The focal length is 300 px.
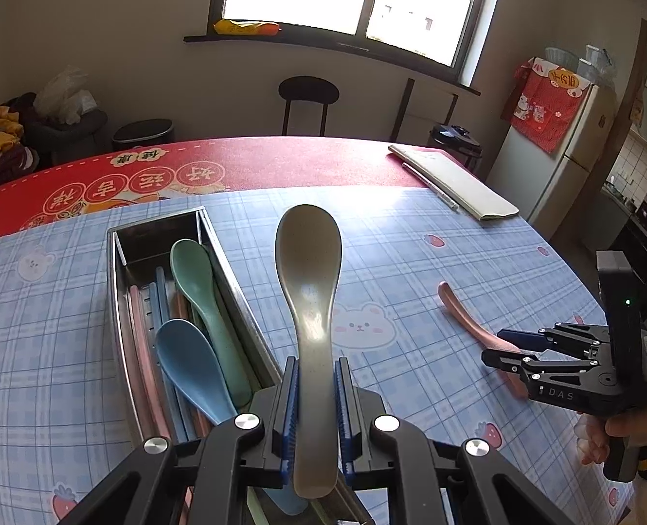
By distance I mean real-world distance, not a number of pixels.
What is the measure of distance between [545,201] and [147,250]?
1885 millimetres

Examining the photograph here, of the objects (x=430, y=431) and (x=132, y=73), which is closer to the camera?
(x=430, y=431)

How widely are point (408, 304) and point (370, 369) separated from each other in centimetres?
8.8

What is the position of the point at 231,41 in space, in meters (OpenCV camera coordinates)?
(-0.338, -0.859, 0.880)

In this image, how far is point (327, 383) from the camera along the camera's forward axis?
0.109m

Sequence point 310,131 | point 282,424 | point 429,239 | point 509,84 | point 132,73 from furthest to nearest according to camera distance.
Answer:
point 509,84 > point 310,131 > point 132,73 > point 429,239 > point 282,424

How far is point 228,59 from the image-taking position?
92.7cm

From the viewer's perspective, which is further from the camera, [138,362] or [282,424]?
[138,362]

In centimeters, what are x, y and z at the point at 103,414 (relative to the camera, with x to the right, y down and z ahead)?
(-15.2, 10.1, 14.5)

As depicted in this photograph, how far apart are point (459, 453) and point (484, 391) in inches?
7.82

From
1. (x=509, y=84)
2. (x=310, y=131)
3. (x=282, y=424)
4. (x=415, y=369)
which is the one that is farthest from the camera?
(x=509, y=84)

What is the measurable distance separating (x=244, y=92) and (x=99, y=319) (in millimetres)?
1134

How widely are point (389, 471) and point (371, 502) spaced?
0.130 metres

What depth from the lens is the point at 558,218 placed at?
156.0 centimetres

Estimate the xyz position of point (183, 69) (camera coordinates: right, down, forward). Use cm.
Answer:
(-51.9, -75.1, 87.9)

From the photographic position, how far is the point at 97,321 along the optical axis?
0.196m

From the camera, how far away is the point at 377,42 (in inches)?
46.42

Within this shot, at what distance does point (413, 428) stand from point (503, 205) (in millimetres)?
595

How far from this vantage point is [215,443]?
0.065m

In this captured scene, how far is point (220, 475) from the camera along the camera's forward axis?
2.10 inches

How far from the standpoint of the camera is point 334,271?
0.154m

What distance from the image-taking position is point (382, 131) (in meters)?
1.431

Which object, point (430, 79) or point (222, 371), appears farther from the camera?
point (430, 79)
